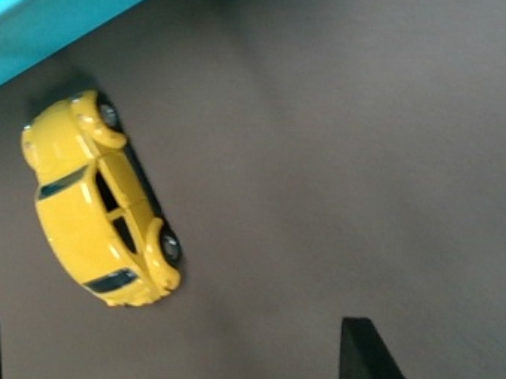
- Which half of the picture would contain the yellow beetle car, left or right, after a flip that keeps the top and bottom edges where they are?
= right
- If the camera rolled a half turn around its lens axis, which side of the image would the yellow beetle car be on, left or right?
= right
